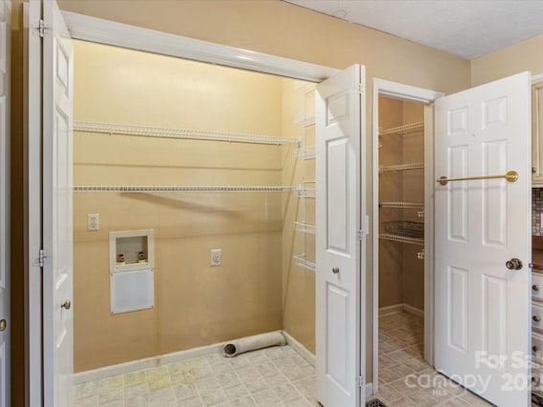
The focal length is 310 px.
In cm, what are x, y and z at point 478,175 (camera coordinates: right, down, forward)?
(143, -19, 212)

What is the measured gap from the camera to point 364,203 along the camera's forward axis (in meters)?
1.74

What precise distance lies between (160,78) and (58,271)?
71.7 inches

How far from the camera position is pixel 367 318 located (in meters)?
2.15

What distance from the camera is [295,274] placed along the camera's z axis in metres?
2.79

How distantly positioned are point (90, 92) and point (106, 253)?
1.23 metres

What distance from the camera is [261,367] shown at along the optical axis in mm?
2534

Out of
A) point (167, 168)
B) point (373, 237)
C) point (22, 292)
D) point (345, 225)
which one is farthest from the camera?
point (167, 168)

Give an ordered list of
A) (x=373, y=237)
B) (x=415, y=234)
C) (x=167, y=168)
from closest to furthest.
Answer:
(x=373, y=237), (x=167, y=168), (x=415, y=234)

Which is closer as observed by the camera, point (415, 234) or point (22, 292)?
point (22, 292)

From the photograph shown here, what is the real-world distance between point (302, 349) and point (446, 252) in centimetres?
145

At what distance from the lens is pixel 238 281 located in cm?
283

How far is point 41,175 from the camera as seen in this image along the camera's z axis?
3.53ft

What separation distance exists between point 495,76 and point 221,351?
3.31 meters

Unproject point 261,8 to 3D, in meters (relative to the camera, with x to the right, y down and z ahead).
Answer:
(-0.06, -1.13, 1.76)

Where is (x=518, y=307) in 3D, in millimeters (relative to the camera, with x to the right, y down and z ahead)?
(1517, 639, 1891)

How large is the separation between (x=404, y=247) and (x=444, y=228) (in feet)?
4.89

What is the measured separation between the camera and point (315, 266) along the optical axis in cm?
221

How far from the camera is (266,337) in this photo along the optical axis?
2.84 metres

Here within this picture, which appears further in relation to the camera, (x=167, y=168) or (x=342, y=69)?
(x=167, y=168)

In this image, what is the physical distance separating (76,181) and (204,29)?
1489 millimetres

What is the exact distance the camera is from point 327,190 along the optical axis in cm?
195

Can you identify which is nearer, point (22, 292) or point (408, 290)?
point (22, 292)
